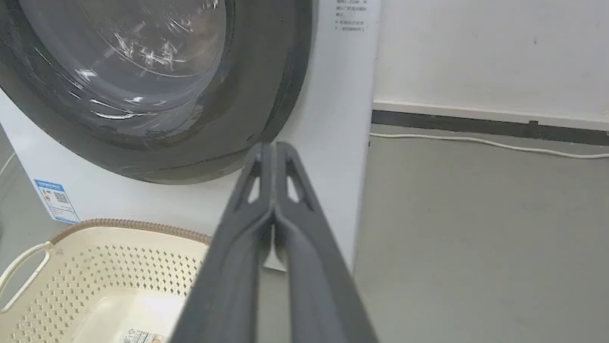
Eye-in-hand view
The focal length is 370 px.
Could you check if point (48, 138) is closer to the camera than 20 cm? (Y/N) N
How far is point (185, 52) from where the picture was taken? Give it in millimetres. 453 mm
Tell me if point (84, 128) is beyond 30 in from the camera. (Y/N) N
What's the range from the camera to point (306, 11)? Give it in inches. 12.4 in
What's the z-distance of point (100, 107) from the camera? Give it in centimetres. 48.5 cm
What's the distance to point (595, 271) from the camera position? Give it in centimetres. 69.5 cm
